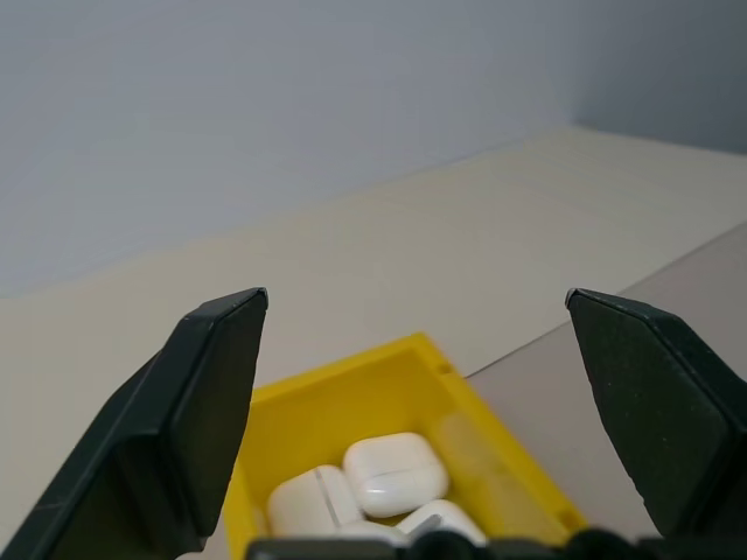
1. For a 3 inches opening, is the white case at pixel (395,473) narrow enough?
yes
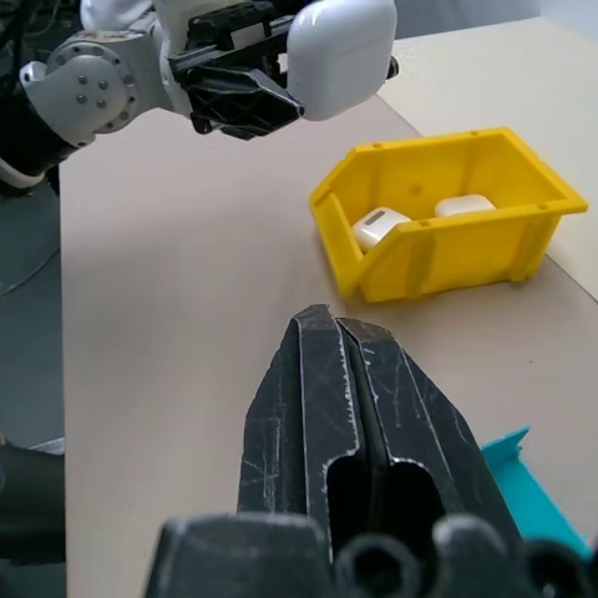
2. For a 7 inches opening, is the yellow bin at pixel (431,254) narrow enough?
yes
